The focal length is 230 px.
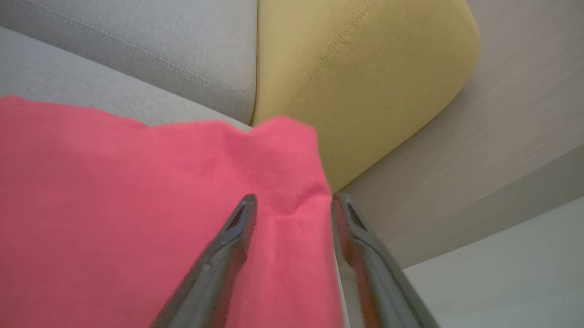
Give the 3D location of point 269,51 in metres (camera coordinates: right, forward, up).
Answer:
(-0.054, 0.533, 0.312)

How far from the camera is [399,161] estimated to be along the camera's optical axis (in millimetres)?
526

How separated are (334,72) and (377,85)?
0.081 metres

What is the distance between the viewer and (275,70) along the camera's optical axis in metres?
0.465

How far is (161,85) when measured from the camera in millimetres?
381

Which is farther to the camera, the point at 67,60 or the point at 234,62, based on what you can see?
the point at 234,62

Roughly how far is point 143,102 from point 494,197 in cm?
59.0

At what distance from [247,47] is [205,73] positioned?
234 millimetres

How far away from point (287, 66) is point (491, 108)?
1.287ft

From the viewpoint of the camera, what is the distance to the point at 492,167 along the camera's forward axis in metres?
0.399

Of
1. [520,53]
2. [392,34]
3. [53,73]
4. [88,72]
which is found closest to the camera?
[53,73]

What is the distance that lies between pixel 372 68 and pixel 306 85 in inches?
4.39

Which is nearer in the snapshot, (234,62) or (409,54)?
(409,54)

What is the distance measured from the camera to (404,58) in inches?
14.07

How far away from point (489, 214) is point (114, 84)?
26.40 inches

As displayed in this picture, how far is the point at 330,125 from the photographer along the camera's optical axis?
44.4 cm

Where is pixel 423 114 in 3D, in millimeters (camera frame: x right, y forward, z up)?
(265, 450, 138)

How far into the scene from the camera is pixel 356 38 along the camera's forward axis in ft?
1.111

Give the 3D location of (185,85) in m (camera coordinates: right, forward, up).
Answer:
(-0.192, 0.398, 0.173)

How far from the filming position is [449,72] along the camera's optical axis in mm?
391

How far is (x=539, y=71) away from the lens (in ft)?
1.179

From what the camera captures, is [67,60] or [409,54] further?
[409,54]

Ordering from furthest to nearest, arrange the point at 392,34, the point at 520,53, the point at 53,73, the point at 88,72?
the point at 520,53 > the point at 392,34 > the point at 88,72 > the point at 53,73
